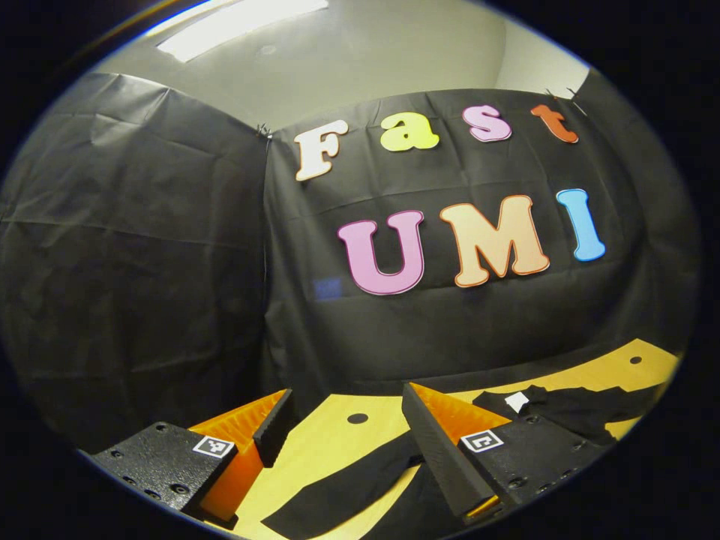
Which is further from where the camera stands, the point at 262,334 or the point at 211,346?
the point at 262,334

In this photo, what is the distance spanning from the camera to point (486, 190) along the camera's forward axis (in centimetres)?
67.6

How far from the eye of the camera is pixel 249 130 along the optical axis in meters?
0.903

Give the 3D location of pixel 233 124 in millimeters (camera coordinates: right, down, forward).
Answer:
(-567, -776, 789)

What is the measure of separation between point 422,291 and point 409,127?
71.8cm

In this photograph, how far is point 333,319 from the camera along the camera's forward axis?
828 mm

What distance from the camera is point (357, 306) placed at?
2.640 feet

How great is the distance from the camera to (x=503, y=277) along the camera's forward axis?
660 mm

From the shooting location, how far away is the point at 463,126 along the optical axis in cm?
69.8

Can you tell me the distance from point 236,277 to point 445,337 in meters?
0.737

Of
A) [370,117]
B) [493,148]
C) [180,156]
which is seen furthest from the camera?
[370,117]

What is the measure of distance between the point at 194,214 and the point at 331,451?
2.677 ft

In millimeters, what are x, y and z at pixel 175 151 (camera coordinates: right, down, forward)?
(-597, -453, 508)

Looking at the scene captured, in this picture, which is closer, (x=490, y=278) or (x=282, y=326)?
(x=490, y=278)

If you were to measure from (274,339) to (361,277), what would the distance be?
42.6 centimetres

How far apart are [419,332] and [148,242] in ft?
2.822

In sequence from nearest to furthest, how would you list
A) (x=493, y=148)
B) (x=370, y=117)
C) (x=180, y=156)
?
(x=180, y=156) → (x=493, y=148) → (x=370, y=117)

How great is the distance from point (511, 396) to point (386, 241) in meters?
0.664

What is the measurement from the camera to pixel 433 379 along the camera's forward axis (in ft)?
2.269

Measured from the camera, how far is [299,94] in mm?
968

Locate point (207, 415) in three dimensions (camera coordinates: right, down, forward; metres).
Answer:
(-0.425, 0.476, 0.450)

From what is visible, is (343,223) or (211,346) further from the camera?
(343,223)

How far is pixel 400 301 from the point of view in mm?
759
